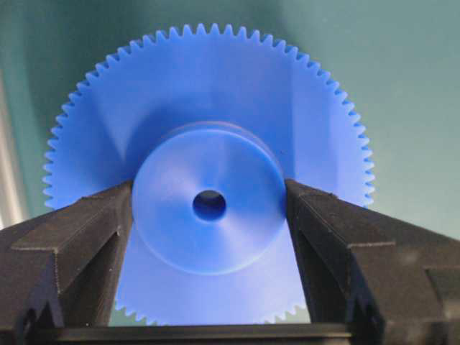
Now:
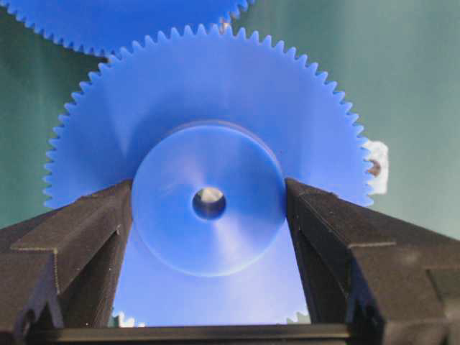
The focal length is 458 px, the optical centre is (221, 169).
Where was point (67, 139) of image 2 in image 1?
moved
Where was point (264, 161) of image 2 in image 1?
moved
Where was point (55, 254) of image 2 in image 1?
on the gripper
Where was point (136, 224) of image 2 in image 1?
moved
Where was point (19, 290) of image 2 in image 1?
on the gripper
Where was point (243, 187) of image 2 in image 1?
moved
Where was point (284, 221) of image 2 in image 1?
moved
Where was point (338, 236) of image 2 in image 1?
on the gripper
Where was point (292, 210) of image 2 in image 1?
on the gripper
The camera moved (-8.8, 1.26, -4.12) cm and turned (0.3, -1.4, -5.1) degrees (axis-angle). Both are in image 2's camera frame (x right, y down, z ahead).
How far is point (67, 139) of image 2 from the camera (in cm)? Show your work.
Match in image 1: it moved, so can't triangulate
Depth ≈ 16.0 cm
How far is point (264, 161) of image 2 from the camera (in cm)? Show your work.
Match in image 1: it moved, so can't triangulate
Depth ≈ 14.7 cm
